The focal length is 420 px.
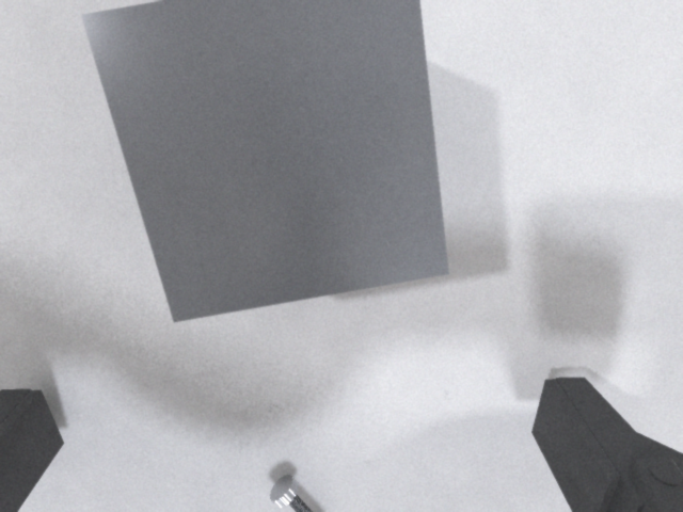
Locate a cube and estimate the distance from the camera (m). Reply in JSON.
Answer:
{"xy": [275, 145], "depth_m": 0.051}

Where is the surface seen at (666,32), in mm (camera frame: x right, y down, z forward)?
(65, -44, 84)

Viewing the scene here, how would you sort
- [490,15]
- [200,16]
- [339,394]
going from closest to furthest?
[200,16] → [490,15] → [339,394]

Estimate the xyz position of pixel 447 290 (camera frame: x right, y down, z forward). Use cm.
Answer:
(2.4, 0.8, 9.7)

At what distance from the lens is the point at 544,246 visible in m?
0.10

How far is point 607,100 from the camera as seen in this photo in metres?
0.09

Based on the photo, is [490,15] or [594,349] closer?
[490,15]

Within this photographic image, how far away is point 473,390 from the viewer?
0.342 feet

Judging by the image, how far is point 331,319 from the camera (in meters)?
0.10

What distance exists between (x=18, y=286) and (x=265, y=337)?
0.177ft

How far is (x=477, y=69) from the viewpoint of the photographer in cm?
8.5

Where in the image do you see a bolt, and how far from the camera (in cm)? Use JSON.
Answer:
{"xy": [287, 494], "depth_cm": 10.2}

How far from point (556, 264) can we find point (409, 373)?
1.67 inches

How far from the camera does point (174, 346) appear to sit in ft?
0.32

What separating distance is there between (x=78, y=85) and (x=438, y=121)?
0.232ft

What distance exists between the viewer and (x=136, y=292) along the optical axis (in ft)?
0.31

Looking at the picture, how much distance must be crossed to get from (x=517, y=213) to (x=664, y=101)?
0.121 ft

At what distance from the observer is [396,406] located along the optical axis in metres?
0.10

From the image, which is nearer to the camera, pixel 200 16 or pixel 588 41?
pixel 200 16
